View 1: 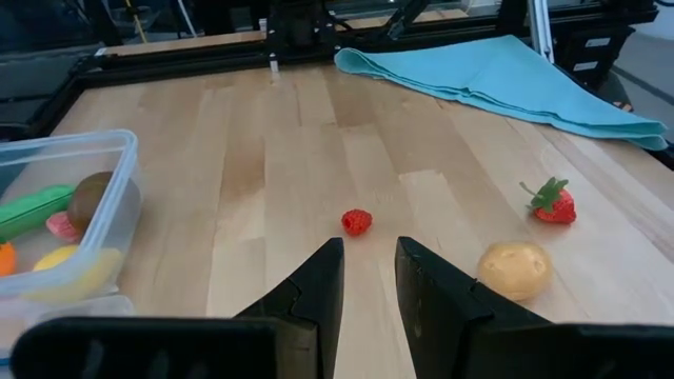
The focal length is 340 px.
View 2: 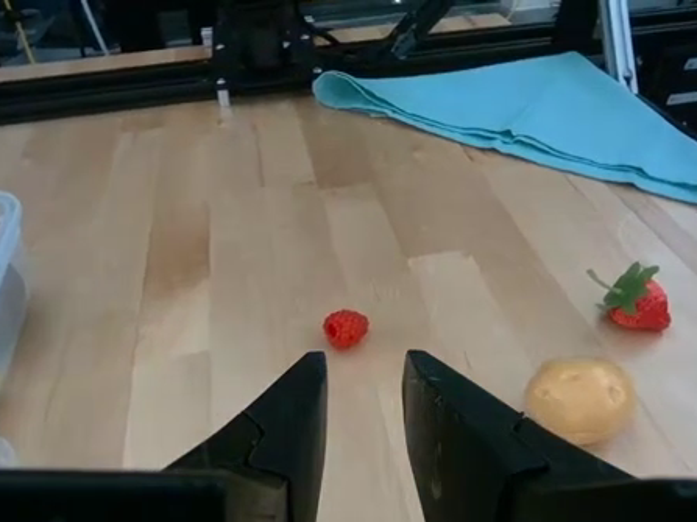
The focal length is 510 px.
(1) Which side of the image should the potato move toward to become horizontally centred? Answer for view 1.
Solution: Left.
